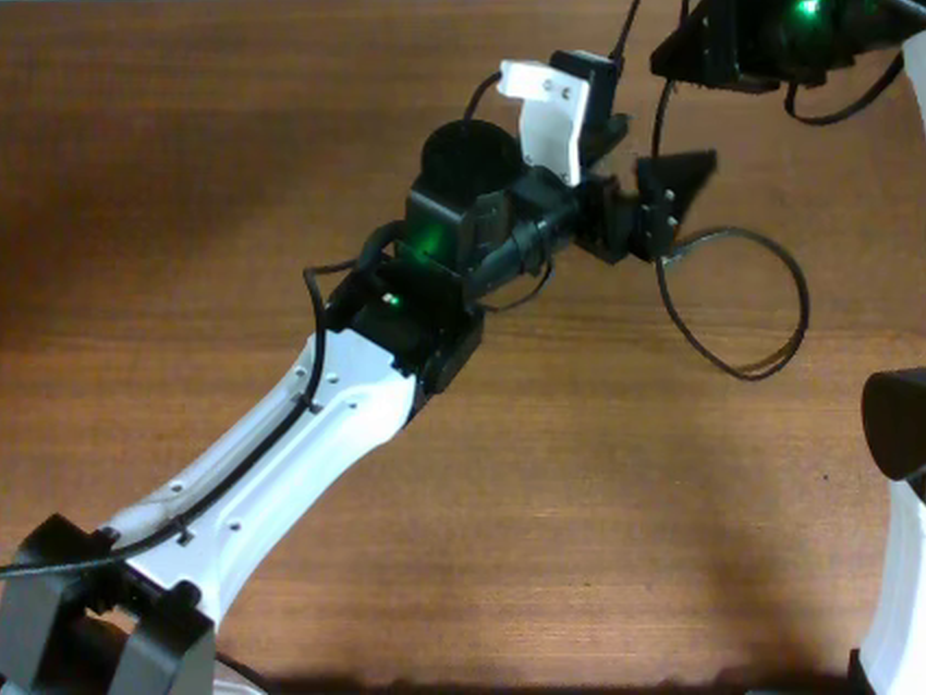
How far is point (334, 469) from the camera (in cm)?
52.6
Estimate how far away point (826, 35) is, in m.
0.584
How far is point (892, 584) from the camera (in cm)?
63.8
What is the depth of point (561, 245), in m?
0.644
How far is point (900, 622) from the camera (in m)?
0.633
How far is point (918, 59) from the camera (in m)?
0.502
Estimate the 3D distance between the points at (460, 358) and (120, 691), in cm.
25.6
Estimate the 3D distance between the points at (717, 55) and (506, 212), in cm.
16.9
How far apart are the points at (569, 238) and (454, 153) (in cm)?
12.4
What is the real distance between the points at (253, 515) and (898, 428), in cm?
34.8
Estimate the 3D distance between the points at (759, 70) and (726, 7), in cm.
4.4
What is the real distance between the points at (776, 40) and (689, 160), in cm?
9.0
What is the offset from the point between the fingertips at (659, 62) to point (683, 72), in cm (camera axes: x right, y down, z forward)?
1.2, 1.4, -2.6
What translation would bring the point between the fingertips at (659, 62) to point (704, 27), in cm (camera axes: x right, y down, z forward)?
2.5, -1.5, -3.5
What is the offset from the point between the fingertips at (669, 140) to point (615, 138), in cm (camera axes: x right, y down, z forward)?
-3.5, -0.6, 3.0
